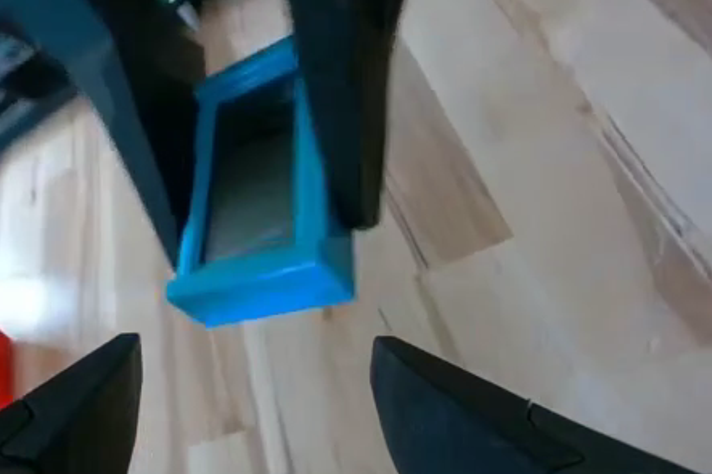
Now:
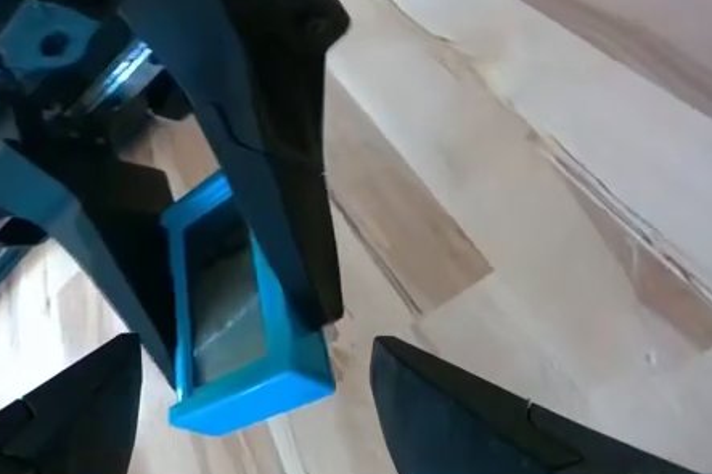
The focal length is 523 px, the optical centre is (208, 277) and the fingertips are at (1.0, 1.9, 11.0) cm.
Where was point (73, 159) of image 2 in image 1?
out of view
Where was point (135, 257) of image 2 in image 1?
[161, 121]
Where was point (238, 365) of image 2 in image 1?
[256, 249]
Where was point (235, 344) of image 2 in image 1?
[254, 229]
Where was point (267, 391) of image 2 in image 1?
[284, 279]
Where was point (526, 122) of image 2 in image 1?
[583, 95]
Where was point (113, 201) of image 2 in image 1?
[149, 51]
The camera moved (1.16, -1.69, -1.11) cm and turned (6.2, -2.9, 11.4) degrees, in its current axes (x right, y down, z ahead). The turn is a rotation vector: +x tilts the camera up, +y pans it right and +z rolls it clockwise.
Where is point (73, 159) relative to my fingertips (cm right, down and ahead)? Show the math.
Match in image 1: out of view, so can't triangulate
Estimated depth ≈ 14.3 cm
Right of the camera = (x − centre x) × depth / focal length = (73 − 208) × 14.3 / 523 = -3.7 cm
Down from the camera = (y − centre y) × depth / focal length = (159 − 277) × 14.3 / 523 = -3.2 cm
Offset = (right, down, depth) − fingertips = (-3.7, -3.2, 14.3) − (1.0, 1.9, 11.0) = (-4.7, -5.1, 3.3) cm
Would the fingertips close on that exact spot? no
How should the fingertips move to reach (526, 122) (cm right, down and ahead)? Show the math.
Match in image 1: (583, 95)
Lens distortion: small
Without the rotation = (583, 95) rotated by (-6.2, 2.9, -11.4) degrees = (570, 79)
Parallax in x = 570 − 526 = 44 px
Pixels from centre = 570 − 208 = 362 px
Depth = (focal length × move right − pixels from centre × move ahead) / parallax = (523 × 1.16 − 362 × (-1.11)) / 44 = (606.68 − (-401.82)) / 44 = 1008.5 / 44 = 22.9 cm
Right of the camera ≈ 14.1 cm
Down from the camera ≈ -6.9 cm
Offset = (right, down, depth) − fingertips = (14.1, -6.9, 22.9) − (1.0, 1.9, 11.0) = (13.1, -8.8, 11.9) cm
Would the fingertips close on that exact spot? no
